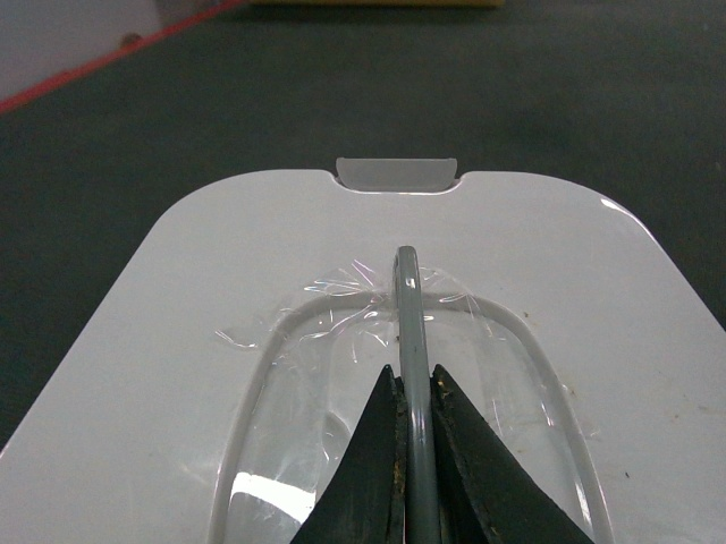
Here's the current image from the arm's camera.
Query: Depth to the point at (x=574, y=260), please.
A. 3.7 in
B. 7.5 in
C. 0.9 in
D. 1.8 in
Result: B
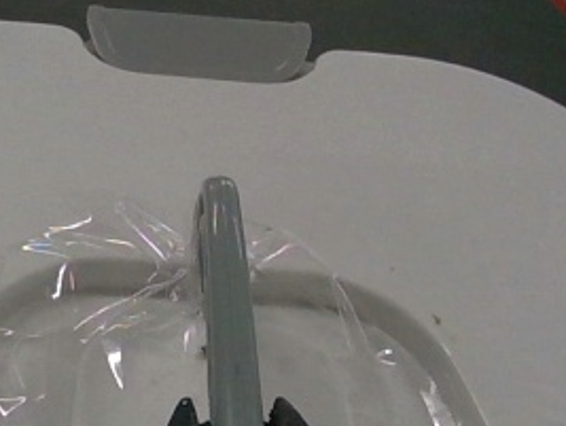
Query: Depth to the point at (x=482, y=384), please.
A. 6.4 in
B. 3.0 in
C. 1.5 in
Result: A
